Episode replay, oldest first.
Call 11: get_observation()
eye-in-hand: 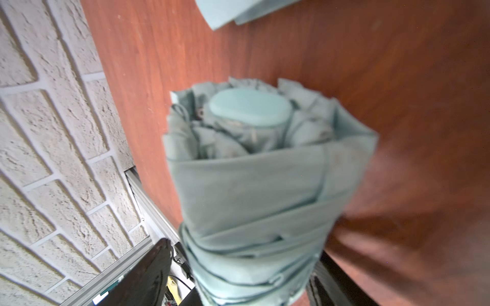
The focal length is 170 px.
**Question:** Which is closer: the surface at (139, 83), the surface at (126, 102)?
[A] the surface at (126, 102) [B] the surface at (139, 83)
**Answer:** B

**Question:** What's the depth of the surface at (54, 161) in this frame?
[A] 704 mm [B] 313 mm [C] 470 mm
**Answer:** B

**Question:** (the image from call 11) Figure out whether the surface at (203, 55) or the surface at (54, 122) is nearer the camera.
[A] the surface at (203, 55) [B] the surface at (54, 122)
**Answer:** A

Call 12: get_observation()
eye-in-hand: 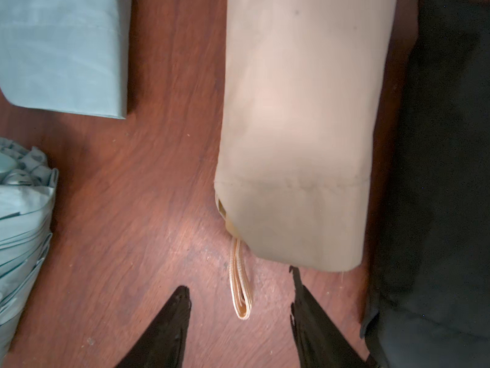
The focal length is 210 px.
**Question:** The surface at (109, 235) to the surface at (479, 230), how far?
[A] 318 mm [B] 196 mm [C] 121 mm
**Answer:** B

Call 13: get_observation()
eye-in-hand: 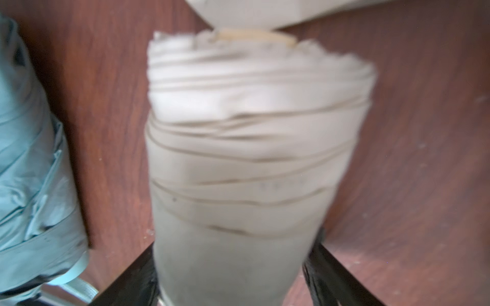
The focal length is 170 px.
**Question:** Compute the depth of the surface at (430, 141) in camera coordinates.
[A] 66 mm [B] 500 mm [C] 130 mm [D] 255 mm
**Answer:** A

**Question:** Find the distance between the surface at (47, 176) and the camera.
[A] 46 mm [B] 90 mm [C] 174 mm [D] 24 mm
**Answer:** B

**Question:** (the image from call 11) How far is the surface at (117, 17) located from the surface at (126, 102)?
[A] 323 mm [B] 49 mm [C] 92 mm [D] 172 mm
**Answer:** C

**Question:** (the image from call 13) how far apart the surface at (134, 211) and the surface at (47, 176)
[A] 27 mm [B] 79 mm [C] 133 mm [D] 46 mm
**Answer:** D

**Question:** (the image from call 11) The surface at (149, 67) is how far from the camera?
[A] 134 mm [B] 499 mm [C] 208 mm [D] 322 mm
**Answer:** A

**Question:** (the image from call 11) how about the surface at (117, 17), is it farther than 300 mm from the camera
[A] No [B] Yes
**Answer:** A

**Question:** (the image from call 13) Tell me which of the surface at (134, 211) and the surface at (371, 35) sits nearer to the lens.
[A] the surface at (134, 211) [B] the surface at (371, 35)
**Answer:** B

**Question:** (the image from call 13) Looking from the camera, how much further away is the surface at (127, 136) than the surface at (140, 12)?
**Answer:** 24 mm

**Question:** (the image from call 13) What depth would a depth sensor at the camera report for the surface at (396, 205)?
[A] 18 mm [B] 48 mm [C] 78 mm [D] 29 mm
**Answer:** C

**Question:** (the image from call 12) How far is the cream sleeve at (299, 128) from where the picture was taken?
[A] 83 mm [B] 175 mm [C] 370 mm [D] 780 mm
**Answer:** A

